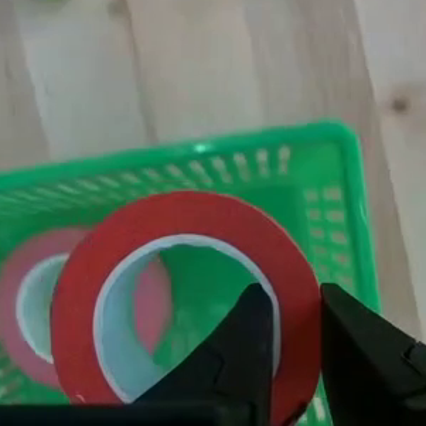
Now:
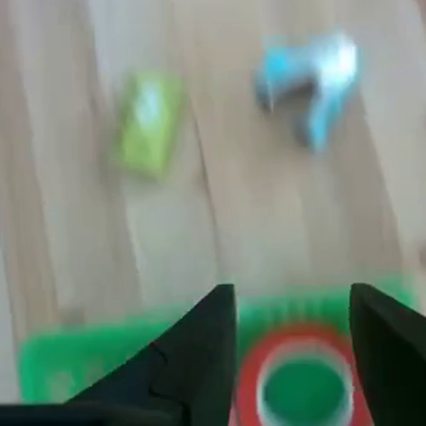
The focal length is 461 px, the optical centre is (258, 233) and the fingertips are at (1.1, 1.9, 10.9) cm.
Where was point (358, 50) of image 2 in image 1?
out of view
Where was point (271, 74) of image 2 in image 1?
out of view
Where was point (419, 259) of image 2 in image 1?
[393, 105]
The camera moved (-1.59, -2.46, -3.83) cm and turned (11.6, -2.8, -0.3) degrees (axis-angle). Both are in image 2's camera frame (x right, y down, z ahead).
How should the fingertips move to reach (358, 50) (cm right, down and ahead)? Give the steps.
Same point in image 1: out of view, so can't triangulate
Depth ~ 23.6 cm
Right of the camera = (x - centre x) * depth / focal length = (358 - 258) * 23.6 / 461 = 5.1 cm
Down from the camera = (y - centre y) * depth / focal length = (50 - 233) * 23.6 / 461 = -9.4 cm
From the fingertips = (right, down, depth) - fingertips = (5.1, -9.4, 23.6) - (1.1, 1.9, 10.9) = (4.0, -11.3, 12.7) cm
If I closed now, would that point be between the fingertips? no
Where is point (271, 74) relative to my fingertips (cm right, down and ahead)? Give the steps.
Same point in image 1: out of view, so can't triangulate
Depth ~ 21.7 cm
Right of the camera = (x - centre x) * depth / focal length = (271 - 258) * 21.7 / 461 = 0.6 cm
Down from the camera = (y - centre y) * depth / focal length = (74 - 233) * 21.7 / 461 = -7.5 cm
From the fingertips = (right, down, depth) - fingertips = (0.6, -7.5, 21.7) - (1.1, 1.9, 10.9) = (-0.5, -9.4, 10.8) cm
If I closed now, would that point be between the fingertips? no
